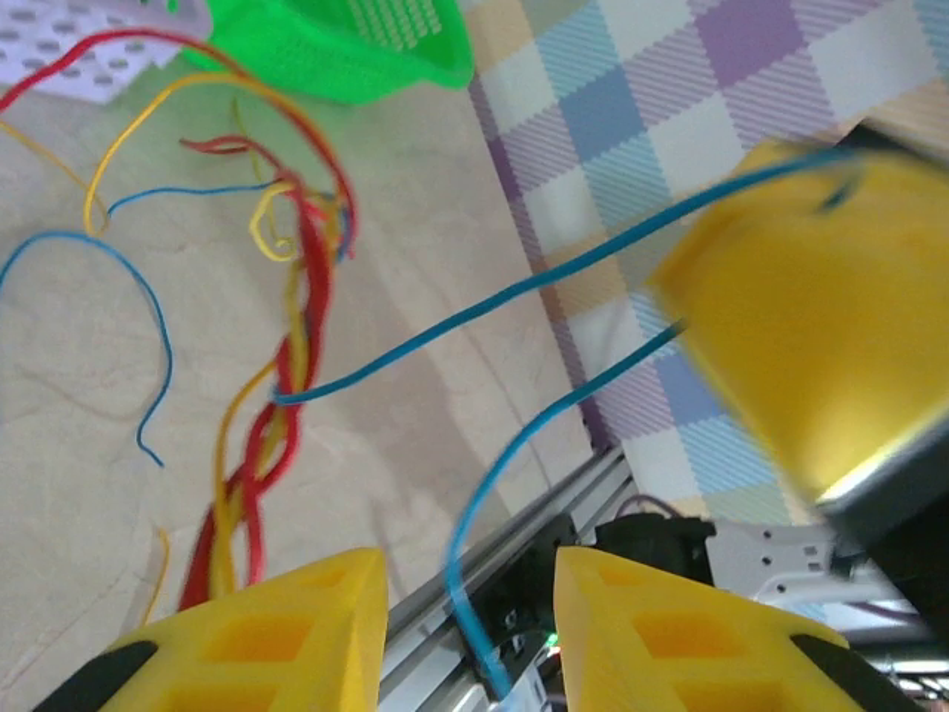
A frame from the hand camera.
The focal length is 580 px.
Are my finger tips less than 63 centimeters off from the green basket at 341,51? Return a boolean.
True
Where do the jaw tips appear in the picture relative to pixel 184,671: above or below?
Above
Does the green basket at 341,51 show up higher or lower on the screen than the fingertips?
Higher
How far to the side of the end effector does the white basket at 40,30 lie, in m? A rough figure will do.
0.17 meters to the left
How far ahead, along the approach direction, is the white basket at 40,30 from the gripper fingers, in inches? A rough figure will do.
8 inches
